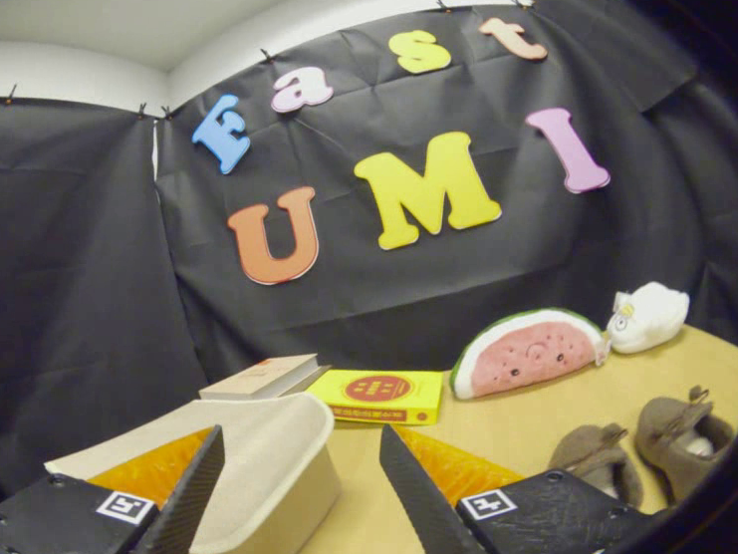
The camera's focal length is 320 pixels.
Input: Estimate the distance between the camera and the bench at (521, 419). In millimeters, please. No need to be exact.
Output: 409 mm
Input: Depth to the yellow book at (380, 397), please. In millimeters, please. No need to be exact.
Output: 528 mm
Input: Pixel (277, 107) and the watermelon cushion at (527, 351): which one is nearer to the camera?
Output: the watermelon cushion at (527, 351)
